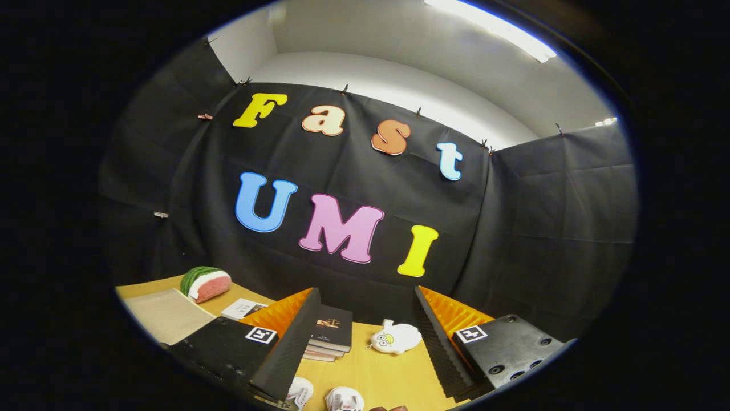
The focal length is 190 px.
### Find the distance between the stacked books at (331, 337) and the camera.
roughly 42.0 cm

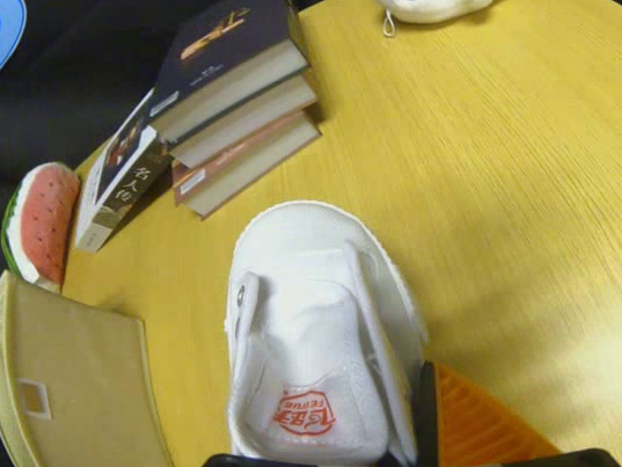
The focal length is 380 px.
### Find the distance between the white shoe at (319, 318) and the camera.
roughly 14.6 cm

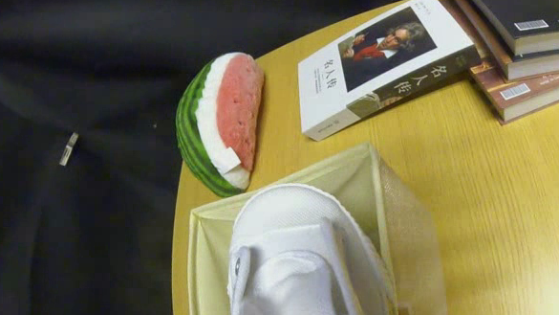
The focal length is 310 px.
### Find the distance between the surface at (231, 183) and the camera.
roughly 49.7 cm

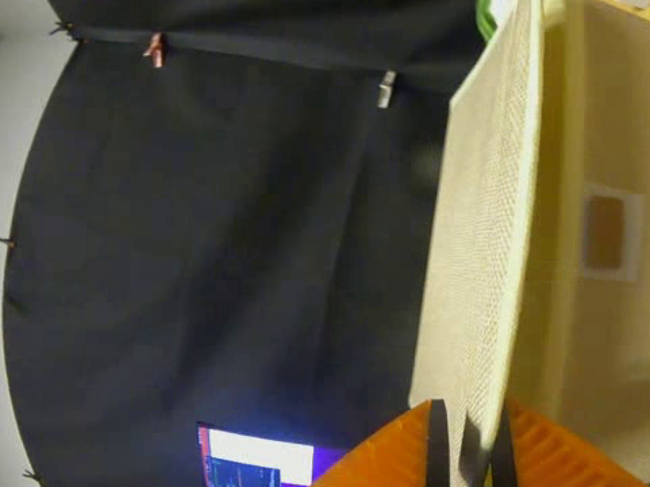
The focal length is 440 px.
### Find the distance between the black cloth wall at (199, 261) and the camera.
roughly 118.2 cm

